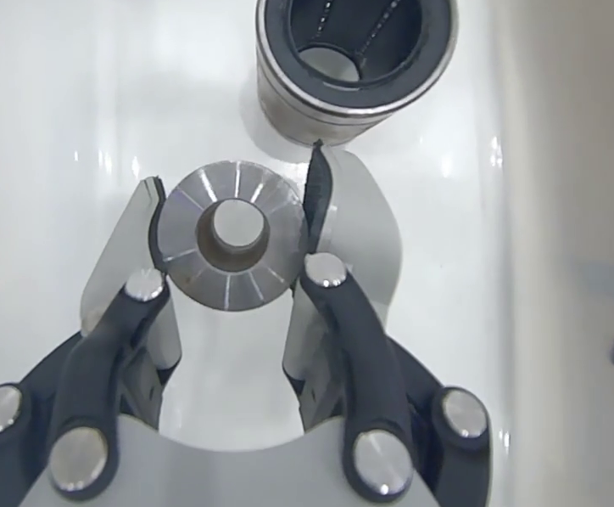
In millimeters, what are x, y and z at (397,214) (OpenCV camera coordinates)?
(37, -17, 175)

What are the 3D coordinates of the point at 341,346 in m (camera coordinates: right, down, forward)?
(0.006, 0.016, 0.079)

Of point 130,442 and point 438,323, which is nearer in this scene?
point 130,442

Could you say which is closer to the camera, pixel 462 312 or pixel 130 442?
pixel 130 442

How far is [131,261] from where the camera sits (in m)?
0.09

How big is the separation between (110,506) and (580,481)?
0.16 metres

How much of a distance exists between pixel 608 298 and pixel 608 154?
44 mm

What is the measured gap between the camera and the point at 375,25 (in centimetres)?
11.7

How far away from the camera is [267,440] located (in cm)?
18.5

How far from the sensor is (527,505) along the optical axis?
0.19 m

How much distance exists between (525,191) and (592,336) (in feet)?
0.19

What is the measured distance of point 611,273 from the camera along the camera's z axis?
133 millimetres

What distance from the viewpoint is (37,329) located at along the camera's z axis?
163 millimetres

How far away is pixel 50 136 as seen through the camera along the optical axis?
0.15 meters

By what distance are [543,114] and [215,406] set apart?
17.4cm

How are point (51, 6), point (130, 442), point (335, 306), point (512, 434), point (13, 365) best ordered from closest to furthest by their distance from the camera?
point (130, 442)
point (335, 306)
point (51, 6)
point (13, 365)
point (512, 434)

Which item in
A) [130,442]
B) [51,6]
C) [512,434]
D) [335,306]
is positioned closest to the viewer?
[130,442]

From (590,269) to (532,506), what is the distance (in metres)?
0.11

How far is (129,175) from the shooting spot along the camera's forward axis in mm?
160

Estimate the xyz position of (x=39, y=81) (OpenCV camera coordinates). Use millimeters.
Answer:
(-111, -70, 145)

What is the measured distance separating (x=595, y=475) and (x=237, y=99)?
0.18 meters

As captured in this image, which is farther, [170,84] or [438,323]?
[438,323]

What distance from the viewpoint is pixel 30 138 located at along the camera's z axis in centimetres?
14.8
